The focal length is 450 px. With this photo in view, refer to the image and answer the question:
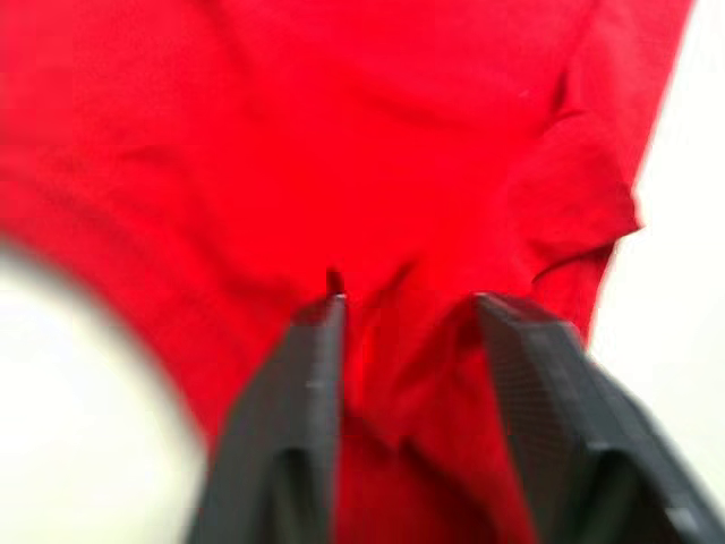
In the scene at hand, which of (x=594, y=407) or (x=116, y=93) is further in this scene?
(x=116, y=93)

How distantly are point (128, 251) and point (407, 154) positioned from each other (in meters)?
0.081

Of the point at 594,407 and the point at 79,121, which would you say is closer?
the point at 594,407

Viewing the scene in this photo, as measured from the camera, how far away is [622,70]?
171 millimetres

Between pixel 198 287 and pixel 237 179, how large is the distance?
34 mm

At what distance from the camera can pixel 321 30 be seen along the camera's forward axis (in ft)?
0.494

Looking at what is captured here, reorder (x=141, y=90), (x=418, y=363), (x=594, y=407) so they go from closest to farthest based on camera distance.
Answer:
(x=594, y=407) → (x=418, y=363) → (x=141, y=90)

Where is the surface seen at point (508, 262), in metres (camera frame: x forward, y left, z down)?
(0.112, -0.036, -0.002)

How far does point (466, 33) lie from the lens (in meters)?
0.168

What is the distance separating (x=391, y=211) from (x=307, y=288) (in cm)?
3.4

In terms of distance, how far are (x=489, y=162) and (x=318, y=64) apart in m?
0.063

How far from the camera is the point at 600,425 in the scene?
0.194 feet

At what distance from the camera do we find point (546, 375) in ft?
0.216

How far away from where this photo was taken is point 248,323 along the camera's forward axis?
101mm

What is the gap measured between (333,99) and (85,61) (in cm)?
7.4

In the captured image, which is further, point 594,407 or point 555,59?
point 555,59

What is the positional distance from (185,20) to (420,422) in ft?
0.465

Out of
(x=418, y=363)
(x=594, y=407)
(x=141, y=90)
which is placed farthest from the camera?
(x=141, y=90)

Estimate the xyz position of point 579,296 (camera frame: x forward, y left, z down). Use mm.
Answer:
(122, -60, 7)

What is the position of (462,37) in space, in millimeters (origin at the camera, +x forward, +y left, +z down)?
(167, -38, -88)

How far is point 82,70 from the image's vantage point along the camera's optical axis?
129 mm

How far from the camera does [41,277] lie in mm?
107

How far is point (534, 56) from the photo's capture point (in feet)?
0.558
